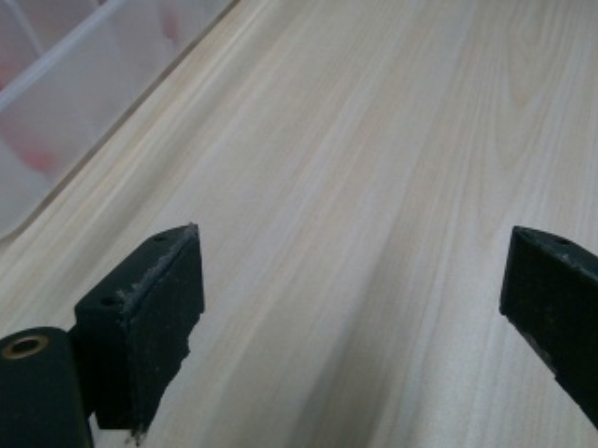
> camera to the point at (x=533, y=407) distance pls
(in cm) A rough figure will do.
13 cm
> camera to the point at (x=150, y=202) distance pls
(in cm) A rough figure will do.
16 cm
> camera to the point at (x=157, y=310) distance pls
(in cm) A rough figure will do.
7 cm
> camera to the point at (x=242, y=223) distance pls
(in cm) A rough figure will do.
15 cm
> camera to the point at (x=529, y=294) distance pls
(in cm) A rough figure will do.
8 cm
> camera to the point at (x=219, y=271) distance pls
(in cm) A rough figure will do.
15 cm
